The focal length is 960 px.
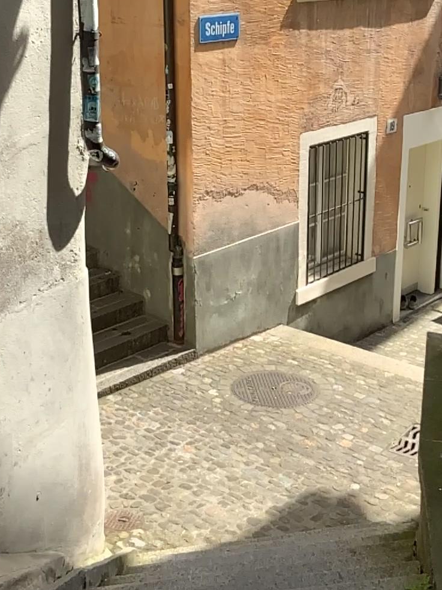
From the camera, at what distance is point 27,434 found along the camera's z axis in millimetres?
4001

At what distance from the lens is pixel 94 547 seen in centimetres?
450

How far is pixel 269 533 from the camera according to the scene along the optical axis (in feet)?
15.0

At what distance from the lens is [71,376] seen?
4306 mm

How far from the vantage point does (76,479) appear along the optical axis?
4392 millimetres
